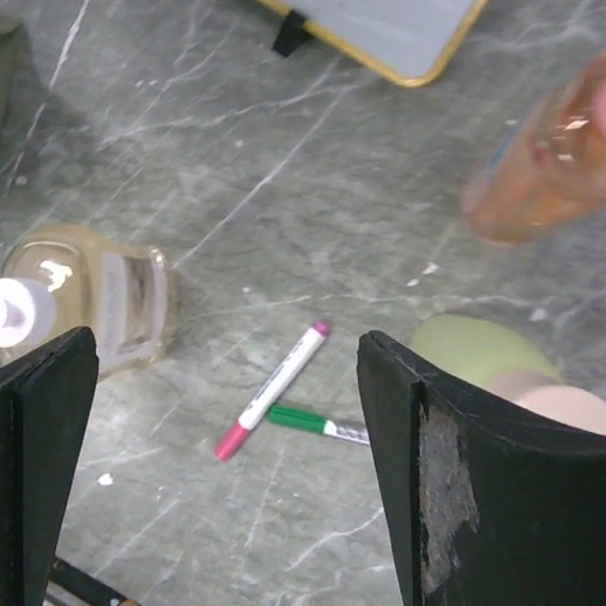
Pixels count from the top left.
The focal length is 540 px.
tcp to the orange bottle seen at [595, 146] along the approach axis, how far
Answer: 8.7 cm
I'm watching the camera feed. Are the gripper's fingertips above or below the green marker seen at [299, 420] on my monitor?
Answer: Above
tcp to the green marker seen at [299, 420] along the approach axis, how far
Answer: 7.9 cm
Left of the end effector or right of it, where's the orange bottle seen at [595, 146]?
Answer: Right
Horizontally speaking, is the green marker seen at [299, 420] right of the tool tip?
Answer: Yes
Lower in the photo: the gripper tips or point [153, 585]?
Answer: Point [153, 585]
